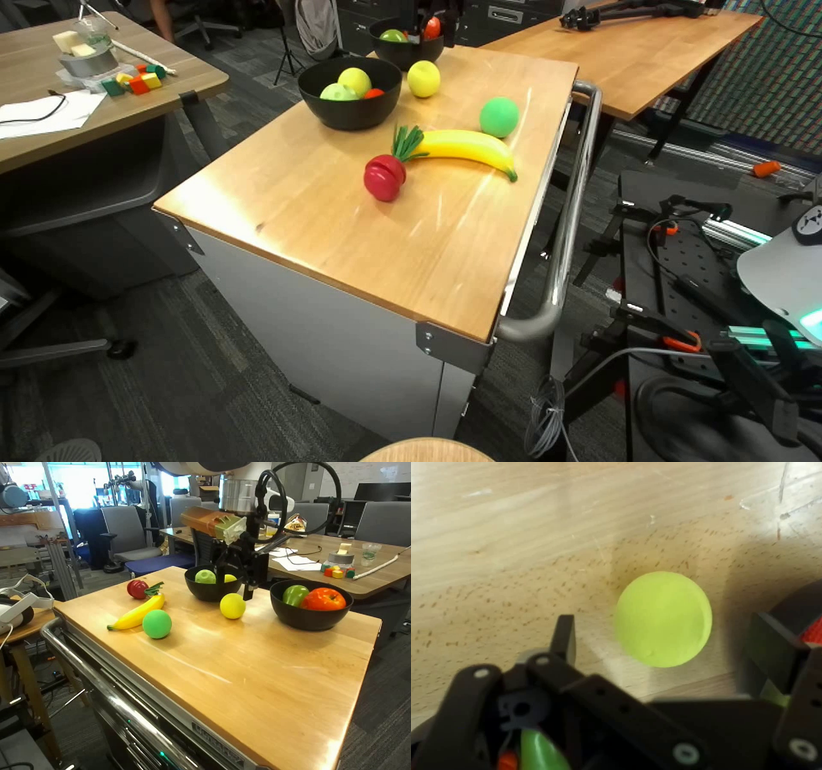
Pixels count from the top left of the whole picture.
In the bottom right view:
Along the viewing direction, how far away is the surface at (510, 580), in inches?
8.3in
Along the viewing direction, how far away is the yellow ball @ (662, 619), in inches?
6.7in
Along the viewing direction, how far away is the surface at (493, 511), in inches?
7.6in
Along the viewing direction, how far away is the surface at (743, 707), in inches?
3.5in
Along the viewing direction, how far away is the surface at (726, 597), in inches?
9.1in
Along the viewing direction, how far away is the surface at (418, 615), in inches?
8.3in
